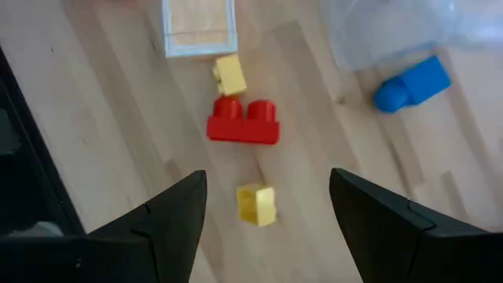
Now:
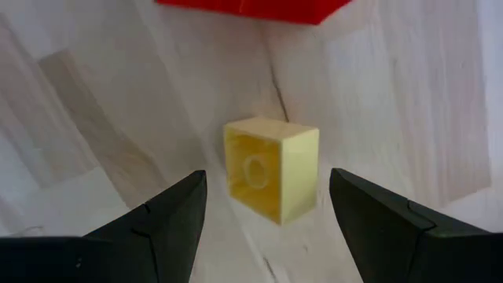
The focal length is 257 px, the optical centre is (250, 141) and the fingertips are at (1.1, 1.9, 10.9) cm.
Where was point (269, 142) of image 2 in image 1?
[252, 192]
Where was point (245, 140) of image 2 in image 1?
[246, 194]
